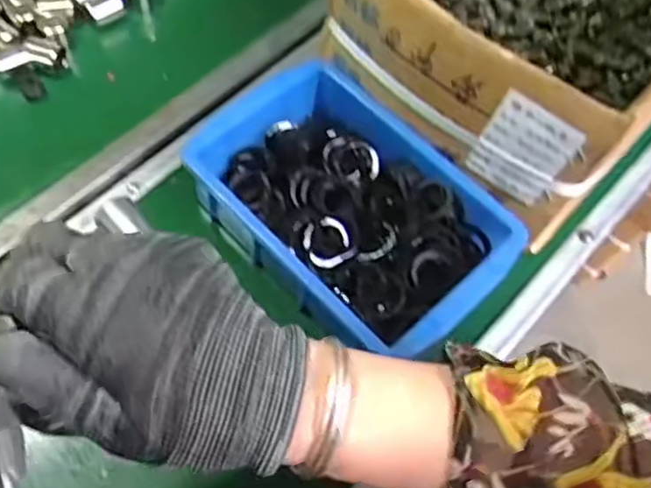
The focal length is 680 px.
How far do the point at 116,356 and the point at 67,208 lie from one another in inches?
10.58

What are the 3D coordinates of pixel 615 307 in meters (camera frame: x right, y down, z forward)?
(0.541, 0.116, 1.361)

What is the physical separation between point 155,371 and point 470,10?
0.46 metres

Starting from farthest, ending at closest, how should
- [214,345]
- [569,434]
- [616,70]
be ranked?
1. [616,70]
2. [569,434]
3. [214,345]

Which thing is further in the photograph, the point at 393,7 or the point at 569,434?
the point at 393,7

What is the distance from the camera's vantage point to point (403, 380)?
31.4 cm

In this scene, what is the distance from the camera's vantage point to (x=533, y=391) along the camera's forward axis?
0.983ft

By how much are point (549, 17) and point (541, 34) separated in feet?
0.09

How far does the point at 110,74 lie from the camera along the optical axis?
541mm

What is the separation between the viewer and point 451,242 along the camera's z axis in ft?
1.56

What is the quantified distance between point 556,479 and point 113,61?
17.71 inches

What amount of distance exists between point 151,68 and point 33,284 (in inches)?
13.73

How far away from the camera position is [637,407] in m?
0.32

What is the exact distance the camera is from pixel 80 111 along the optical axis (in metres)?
0.53

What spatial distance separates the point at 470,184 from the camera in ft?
1.54

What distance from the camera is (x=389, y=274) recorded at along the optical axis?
449mm

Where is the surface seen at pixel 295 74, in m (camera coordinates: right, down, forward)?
(-0.024, -0.128, 0.509)

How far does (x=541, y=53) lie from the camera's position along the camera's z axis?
560 mm

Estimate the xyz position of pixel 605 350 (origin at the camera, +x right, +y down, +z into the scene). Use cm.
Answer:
(54.9, 20.8, 143.4)

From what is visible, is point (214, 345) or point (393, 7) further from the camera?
point (393, 7)

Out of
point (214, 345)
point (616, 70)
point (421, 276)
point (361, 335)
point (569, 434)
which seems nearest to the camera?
point (214, 345)

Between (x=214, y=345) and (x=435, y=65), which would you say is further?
(x=435, y=65)

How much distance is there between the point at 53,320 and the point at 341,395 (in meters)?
0.12
